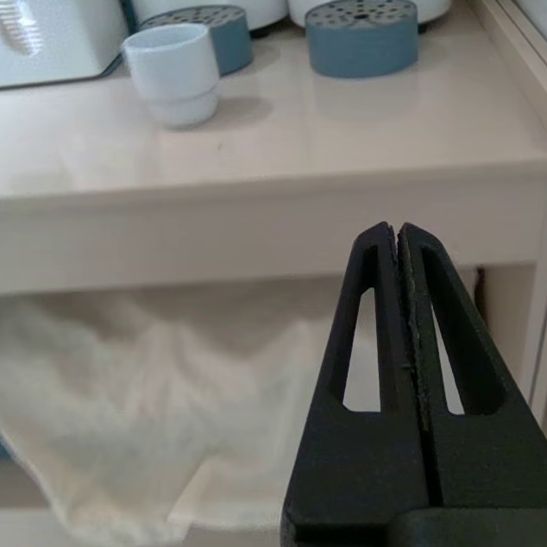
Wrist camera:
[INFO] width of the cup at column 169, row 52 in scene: 7.2 cm
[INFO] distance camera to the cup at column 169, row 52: 46.2 cm
